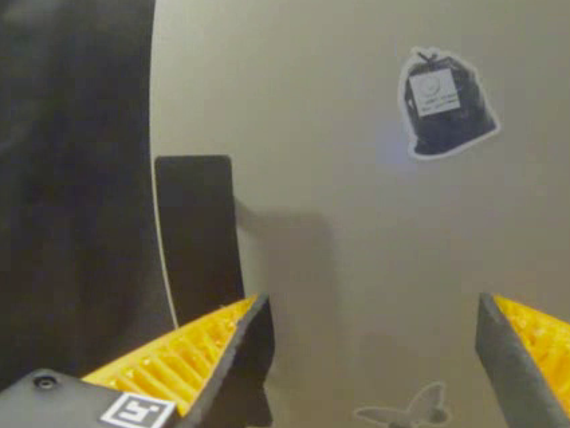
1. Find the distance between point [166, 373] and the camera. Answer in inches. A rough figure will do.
4 in
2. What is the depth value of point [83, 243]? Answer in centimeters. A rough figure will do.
76 cm
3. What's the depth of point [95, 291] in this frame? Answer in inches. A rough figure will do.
31 in
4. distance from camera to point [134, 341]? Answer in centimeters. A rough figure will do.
84 cm
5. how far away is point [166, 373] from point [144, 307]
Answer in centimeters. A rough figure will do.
81 cm
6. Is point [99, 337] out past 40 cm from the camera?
Yes
